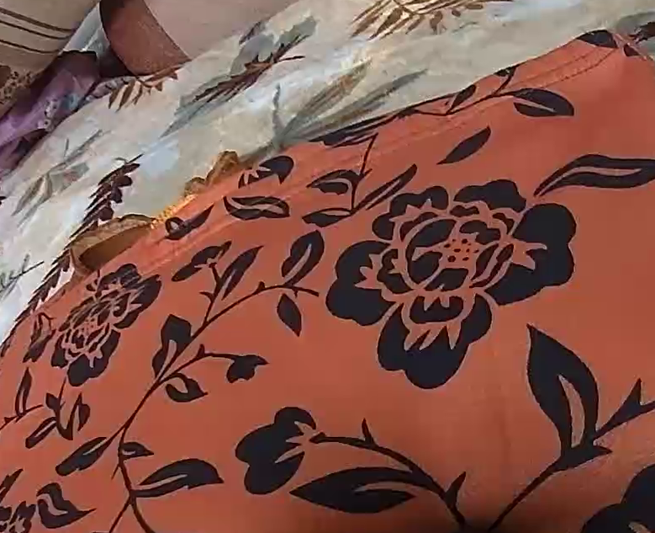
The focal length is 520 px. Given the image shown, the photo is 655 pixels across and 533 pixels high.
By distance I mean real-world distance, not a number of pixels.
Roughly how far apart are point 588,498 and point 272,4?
58.0 centimetres

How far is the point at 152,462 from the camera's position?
0.155m

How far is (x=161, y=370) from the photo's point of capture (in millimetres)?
190

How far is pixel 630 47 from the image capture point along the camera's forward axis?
0.173 metres

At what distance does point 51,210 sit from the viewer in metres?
0.475

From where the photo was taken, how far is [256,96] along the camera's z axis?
37.9 cm

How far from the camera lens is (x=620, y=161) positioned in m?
0.146

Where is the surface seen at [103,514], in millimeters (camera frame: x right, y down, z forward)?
(-75, 80, 147)

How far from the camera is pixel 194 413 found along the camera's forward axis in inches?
6.41

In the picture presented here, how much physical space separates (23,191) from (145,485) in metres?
0.587

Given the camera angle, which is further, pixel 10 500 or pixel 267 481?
pixel 10 500

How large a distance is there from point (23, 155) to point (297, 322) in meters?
0.641

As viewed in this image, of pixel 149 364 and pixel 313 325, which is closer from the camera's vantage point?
pixel 313 325

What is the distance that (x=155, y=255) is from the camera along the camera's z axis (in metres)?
0.257

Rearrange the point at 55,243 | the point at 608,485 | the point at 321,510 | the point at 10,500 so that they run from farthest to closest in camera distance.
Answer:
the point at 55,243, the point at 10,500, the point at 321,510, the point at 608,485

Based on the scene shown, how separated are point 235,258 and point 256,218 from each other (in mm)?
25

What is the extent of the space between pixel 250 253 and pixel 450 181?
8.3cm

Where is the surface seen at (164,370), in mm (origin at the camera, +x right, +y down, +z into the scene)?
(-62, 39, 189)

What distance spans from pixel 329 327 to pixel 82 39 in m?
0.718

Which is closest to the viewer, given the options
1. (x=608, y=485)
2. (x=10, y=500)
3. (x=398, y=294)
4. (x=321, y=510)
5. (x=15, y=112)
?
(x=608, y=485)

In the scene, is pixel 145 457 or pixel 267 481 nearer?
pixel 267 481

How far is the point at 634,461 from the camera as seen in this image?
92 millimetres

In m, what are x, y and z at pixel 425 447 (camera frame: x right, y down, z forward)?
(0.024, 0.042, 0.118)
